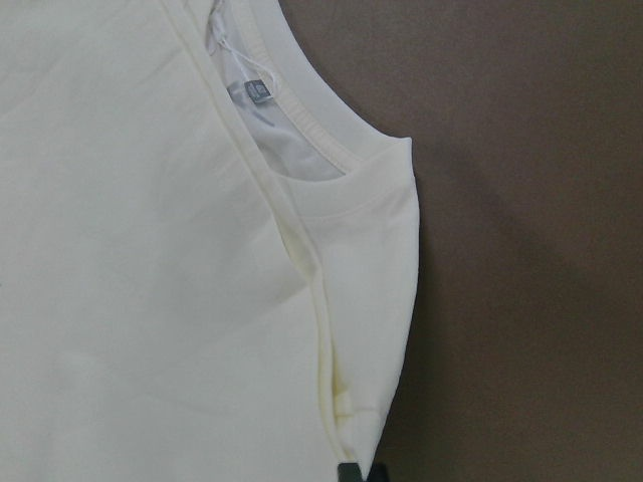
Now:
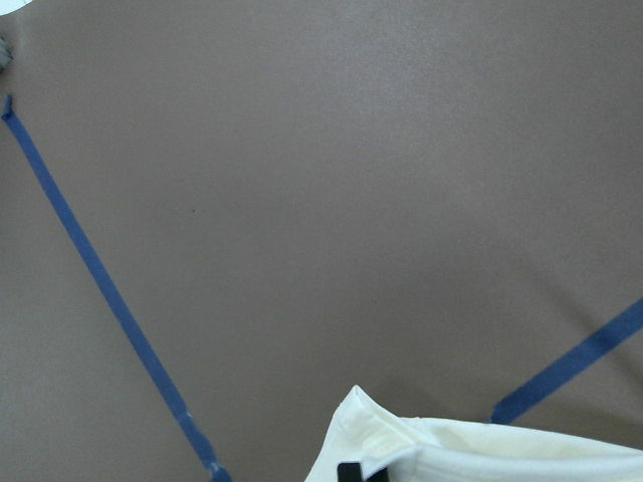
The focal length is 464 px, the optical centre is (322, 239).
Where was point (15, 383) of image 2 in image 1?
out of view
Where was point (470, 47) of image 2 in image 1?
out of view
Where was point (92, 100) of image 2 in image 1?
out of view
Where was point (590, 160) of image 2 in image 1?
out of view
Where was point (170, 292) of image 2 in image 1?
out of view
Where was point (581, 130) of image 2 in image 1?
out of view
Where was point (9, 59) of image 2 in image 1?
out of view
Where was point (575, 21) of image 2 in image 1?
out of view
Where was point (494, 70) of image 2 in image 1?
out of view
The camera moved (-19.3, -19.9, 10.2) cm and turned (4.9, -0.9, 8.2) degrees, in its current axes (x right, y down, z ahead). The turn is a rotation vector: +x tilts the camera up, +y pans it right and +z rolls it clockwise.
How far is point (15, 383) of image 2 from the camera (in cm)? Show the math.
Match in image 1: out of view, so can't triangulate
Estimated depth ≈ 30.1 cm
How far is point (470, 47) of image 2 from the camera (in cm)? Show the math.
Match in image 1: out of view, so can't triangulate
Estimated depth ≈ 24.5 cm
